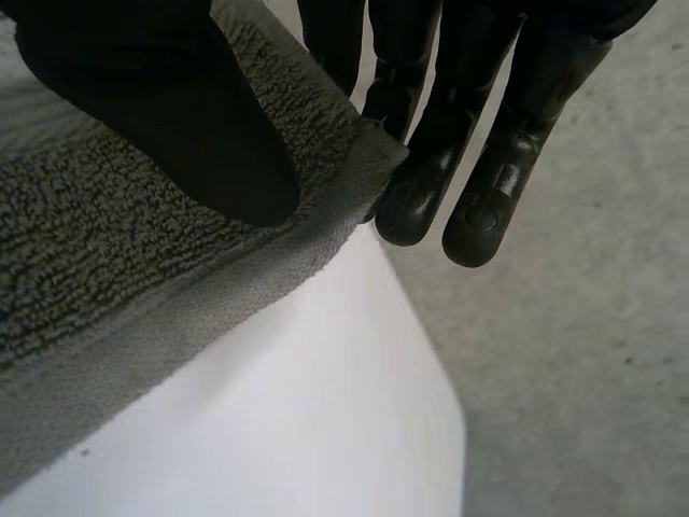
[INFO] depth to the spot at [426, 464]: 38.7 cm
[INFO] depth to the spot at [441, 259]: 54.0 cm
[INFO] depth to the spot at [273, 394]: 23.6 cm
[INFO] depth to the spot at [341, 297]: 38.1 cm
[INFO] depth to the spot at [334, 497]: 24.6 cm
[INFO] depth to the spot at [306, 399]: 26.2 cm
